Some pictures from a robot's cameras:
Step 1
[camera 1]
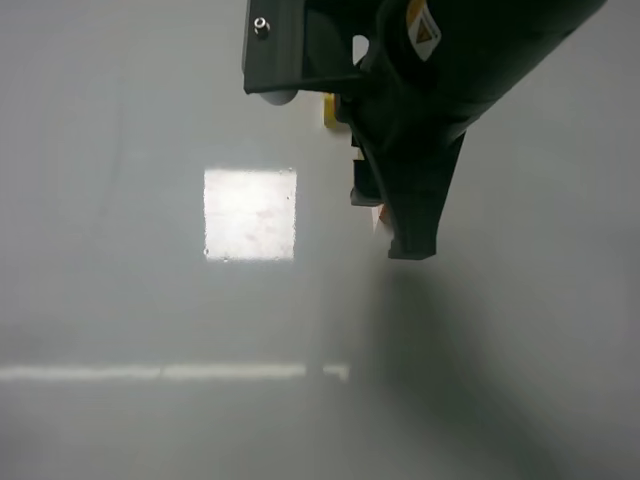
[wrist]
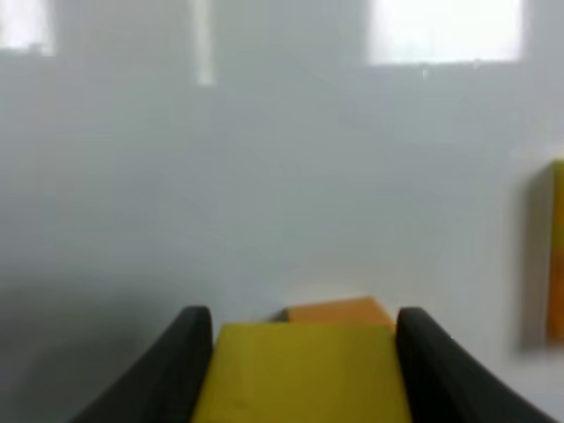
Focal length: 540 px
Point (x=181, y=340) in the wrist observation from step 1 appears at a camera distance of 4.0 inches.
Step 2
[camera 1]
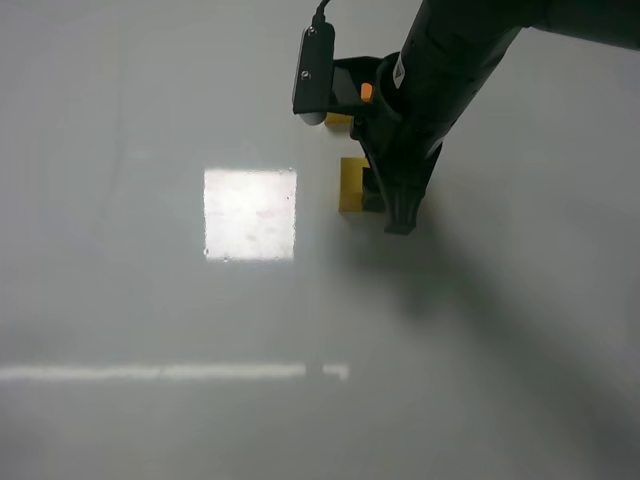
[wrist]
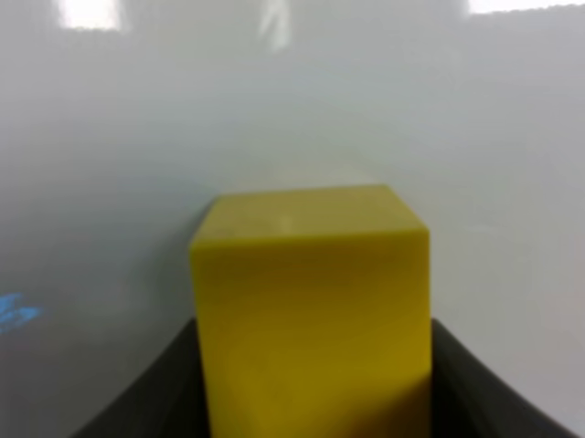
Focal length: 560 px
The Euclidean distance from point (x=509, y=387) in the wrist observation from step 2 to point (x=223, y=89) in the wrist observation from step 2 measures 3.7 inches.
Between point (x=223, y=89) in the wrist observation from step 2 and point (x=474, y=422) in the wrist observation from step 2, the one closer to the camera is point (x=474, y=422) in the wrist observation from step 2.
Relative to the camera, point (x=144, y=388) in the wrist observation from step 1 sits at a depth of 3.4 inches.
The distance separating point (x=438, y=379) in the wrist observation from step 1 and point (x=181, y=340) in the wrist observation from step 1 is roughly 1.8 inches.
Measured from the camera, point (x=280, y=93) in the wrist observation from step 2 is 5.6 inches away.
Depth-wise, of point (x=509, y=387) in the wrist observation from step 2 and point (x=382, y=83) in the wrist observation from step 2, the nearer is point (x=509, y=387) in the wrist observation from step 2.
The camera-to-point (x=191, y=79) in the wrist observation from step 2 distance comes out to 5.5 inches.
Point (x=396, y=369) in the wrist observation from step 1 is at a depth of 4.2 inches.
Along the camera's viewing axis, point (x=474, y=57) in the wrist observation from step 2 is 5.6 inches out.
